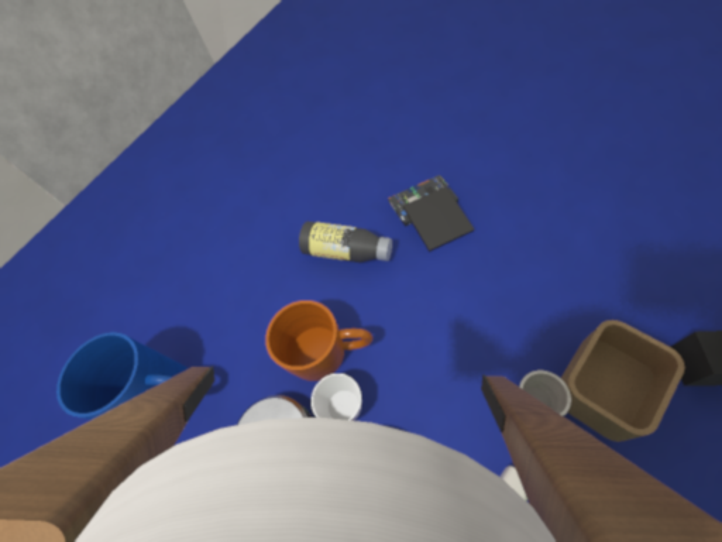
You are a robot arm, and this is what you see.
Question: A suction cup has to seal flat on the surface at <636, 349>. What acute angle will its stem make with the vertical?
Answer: approx. 90°

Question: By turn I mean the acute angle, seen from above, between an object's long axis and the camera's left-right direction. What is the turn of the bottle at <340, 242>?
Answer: approx. 15°

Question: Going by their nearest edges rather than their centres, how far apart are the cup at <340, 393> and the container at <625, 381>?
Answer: approx. 7.9in

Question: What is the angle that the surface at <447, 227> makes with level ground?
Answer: approx. 10°

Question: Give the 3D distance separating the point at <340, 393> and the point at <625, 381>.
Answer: approx. 11.9in

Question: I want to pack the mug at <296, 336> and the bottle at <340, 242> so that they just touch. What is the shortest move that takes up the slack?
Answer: approx. 3.4in

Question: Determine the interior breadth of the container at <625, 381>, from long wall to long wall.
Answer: approx. 2.6in

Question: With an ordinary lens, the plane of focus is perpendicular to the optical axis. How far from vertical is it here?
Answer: approx. 59°

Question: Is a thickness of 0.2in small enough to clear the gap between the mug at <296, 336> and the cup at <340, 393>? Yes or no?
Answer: yes

